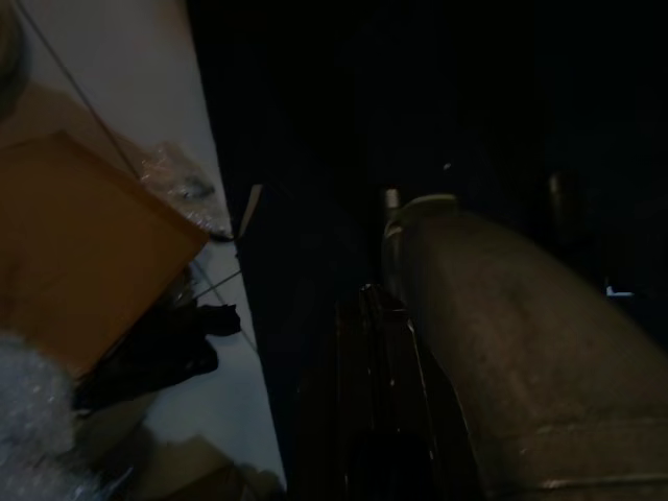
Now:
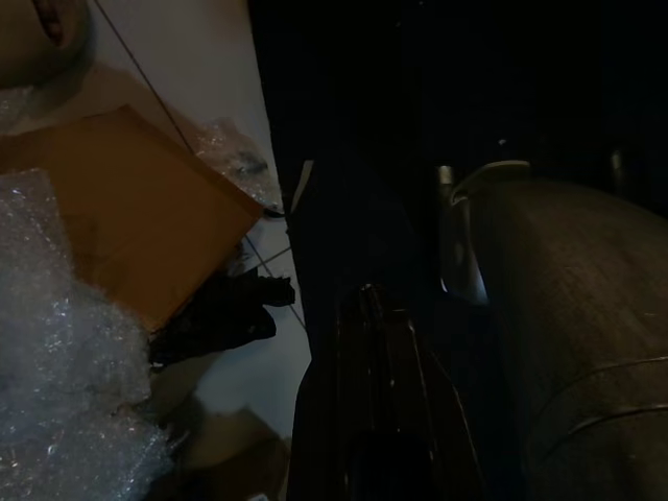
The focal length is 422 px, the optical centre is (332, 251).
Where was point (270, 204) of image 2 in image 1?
[218, 229]
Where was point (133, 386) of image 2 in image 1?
[54, 438]
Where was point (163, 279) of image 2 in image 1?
[93, 318]
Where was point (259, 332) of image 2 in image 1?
[198, 367]
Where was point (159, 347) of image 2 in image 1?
[86, 392]
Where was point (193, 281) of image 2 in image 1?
[127, 318]
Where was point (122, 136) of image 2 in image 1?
[55, 164]
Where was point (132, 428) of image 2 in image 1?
[55, 480]
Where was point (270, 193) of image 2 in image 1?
[218, 218]
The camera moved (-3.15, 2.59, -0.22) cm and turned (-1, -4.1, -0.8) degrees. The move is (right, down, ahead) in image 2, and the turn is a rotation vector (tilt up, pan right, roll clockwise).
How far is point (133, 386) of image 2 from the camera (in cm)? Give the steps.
Match in image 1: (54, 438)
Lens distortion: small
Corrected for the turn = (54, 438) rotated by (1, 4.1, 0.8) degrees = (95, 418)
Parallax in x = 95 − 133 = -38 px
Pixels from centre = 95 − 332 = -237 px
Depth = (focal length × move right − pixels from centre × move ahead) / parallax = (422 × (-3.15) − (-237) × (-0.22)) / (-38) = (-1329.3 − 52.14) / (-38) = -1381.44 / (-38) = 36.4 cm
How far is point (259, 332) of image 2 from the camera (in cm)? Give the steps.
Match in image 1: (198, 367)
Lens distortion: small
Corrected for the turn = (198, 367) rotated by (1, 4.1, 0.8) degrees = (230, 355)
Parallax in x = 230 − 259 = -29 px
Pixels from centre = 230 − 332 = -102 px
Depth = (focal length × move right − pixels from centre × move ahead) / parallax = (422 × (-3.15) − (-102) × (-0.22)) / (-29) = (-1329.3 − 22.44) / (-29) = -1351.74 / (-29) = 46.6 cm
